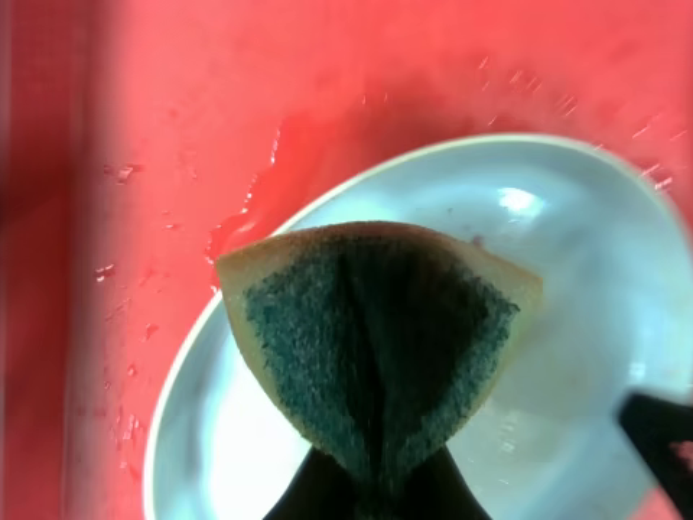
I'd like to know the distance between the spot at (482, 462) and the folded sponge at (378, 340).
Roughly 126 mm
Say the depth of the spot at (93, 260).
Roughly 129 mm
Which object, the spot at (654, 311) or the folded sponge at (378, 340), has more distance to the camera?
The spot at (654, 311)
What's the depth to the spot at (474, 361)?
Roughly 71 mm
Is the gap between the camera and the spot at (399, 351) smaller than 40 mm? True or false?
False
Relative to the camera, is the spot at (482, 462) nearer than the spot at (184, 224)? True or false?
False
